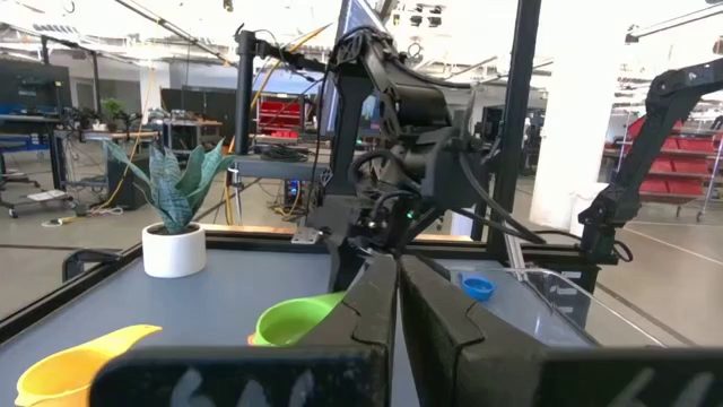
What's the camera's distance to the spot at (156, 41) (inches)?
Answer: I'd say 181 in.
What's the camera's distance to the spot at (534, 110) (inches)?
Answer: I'd say 171 in.
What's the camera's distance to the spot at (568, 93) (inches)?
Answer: I'd say 149 in.
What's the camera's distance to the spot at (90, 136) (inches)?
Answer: I'd say 156 in.
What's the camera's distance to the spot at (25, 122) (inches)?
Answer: I'd say 138 in.
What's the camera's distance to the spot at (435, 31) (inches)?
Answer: I'd say 174 in.
